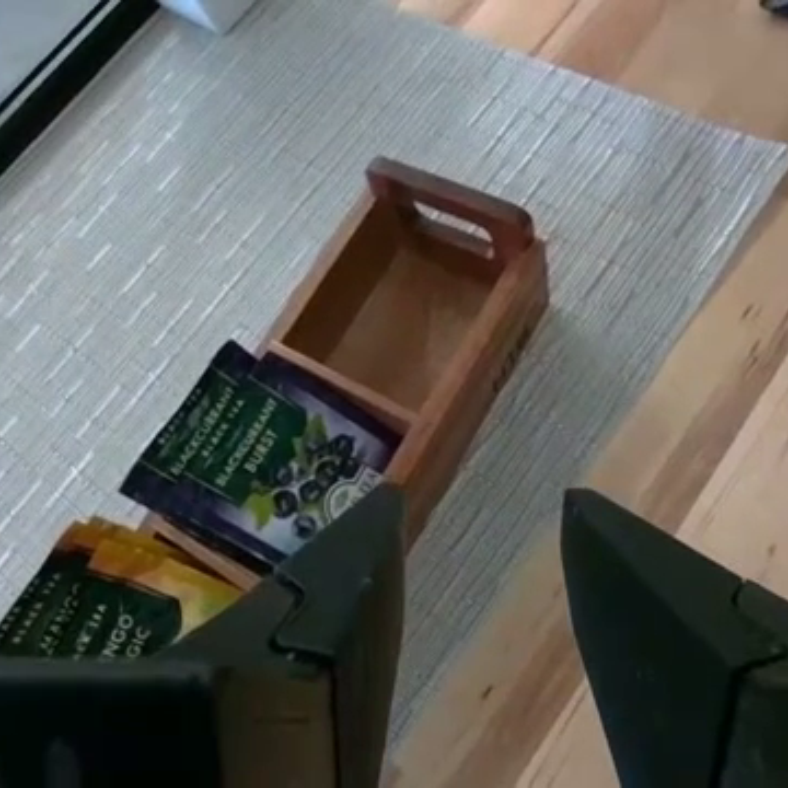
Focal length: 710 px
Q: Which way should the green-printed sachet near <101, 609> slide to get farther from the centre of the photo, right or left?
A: left
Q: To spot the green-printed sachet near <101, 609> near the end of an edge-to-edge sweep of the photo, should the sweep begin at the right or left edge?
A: right
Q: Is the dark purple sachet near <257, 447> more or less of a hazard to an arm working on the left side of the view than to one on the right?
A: more
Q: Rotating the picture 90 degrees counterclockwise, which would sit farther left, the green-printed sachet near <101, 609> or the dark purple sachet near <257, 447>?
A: the dark purple sachet
